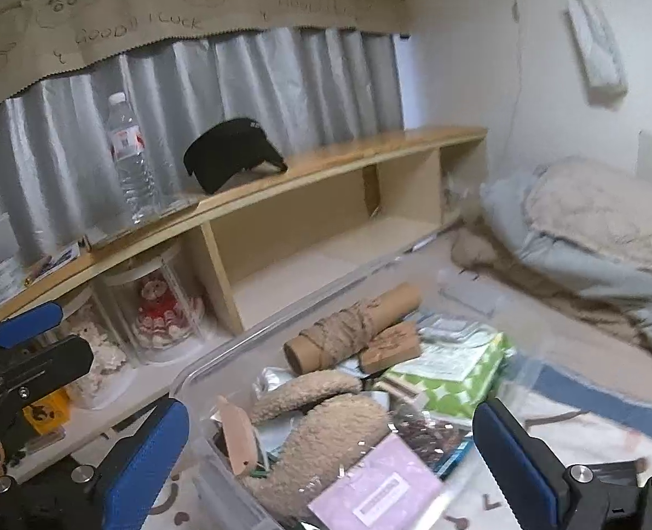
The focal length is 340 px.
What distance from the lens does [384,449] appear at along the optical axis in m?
0.238

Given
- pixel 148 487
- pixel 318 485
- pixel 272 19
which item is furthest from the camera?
pixel 272 19

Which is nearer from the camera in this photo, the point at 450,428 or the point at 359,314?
the point at 450,428

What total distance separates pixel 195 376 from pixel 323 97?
37.23 inches

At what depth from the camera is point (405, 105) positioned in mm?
1225

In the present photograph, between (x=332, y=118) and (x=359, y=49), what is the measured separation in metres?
0.284

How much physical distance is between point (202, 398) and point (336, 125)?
37.62 inches

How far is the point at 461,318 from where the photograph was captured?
42.3 cm

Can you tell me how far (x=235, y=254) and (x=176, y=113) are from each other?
40.4 cm

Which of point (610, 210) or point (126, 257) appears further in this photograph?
point (610, 210)

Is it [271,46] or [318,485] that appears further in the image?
[271,46]

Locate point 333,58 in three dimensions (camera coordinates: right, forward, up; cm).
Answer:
(2.1, 94.2, 66.5)

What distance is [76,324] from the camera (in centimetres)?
50.4

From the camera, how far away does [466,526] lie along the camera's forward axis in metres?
0.293

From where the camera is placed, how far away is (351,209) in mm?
1098

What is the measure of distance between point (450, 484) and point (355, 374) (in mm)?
190

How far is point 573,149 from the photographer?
83.3 cm

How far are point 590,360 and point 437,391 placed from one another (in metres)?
0.435

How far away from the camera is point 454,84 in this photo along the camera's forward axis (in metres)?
1.077

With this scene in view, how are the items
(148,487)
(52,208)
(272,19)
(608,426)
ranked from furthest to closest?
(272,19), (52,208), (608,426), (148,487)

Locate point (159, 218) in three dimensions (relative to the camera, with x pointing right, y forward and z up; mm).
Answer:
(-252, 467, 76)

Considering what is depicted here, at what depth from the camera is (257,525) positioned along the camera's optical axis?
0.181 m

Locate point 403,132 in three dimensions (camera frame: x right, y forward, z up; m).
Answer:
(0.258, 1.065, 0.452)
